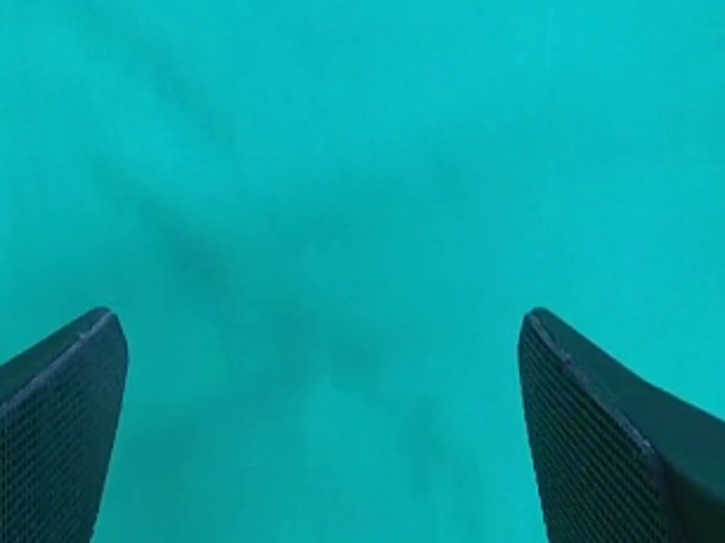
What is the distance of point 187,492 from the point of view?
228 millimetres

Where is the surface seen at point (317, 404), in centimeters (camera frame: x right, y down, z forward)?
(-1.1, 3.4, 23.7)

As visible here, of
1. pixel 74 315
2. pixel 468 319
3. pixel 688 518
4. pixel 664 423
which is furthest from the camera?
pixel 468 319

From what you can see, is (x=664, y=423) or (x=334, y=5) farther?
(x=334, y=5)

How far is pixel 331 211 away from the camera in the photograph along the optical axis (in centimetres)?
23.7

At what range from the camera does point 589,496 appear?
4.22 inches

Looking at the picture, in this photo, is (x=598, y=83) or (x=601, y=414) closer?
(x=601, y=414)

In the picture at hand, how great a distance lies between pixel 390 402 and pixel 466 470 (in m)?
0.028

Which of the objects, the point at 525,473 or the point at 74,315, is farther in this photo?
the point at 525,473

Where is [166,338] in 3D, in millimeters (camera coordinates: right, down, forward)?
(-48, 16, 226)

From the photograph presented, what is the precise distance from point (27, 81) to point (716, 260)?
0.631 feet

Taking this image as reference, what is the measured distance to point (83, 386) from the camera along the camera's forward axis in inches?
5.02

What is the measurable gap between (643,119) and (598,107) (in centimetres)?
1.4

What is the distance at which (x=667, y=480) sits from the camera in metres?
0.082

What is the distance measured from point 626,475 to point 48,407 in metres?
0.068

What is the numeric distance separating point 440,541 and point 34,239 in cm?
12.8

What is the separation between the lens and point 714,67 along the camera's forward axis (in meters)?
0.265

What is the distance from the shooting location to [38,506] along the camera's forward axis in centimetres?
11.1

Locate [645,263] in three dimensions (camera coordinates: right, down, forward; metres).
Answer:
(0.079, -0.002, 0.259)

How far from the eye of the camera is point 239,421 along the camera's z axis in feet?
0.759

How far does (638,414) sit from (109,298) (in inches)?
6.00

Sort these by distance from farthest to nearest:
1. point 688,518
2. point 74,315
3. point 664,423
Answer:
point 74,315 > point 664,423 > point 688,518

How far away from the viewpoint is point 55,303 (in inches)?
8.60
